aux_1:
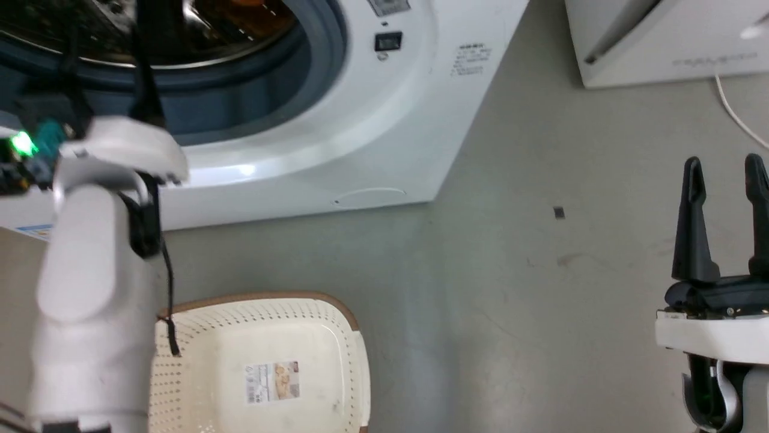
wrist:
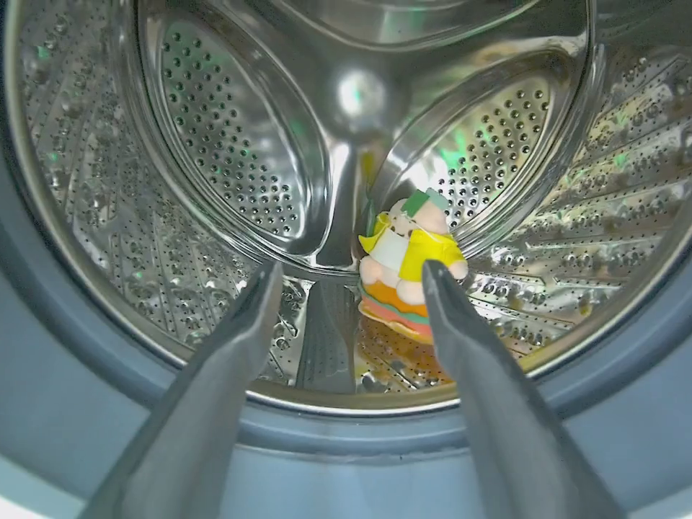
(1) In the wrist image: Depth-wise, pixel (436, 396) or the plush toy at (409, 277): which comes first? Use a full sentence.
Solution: Between pixel (436, 396) and the plush toy at (409, 277), the one closer to the camera is pixel (436, 396).
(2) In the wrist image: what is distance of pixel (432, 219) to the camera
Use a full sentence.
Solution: From the look of it, pixel (432, 219) is 37.5 centimetres from the camera.
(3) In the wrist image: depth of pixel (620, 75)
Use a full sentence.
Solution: The camera sees pixel (620, 75) at a depth of 34.4 centimetres.
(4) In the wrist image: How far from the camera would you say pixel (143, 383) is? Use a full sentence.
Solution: Seen from the camera, pixel (143, 383) lies at a depth of 20.1 centimetres.
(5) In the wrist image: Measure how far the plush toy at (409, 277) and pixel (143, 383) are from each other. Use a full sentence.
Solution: The distance from the plush toy at (409, 277) to pixel (143, 383) is 26.1 centimetres.
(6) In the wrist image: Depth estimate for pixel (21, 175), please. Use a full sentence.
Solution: From where the picture was taken, pixel (21, 175) is about 15.6 centimetres away.
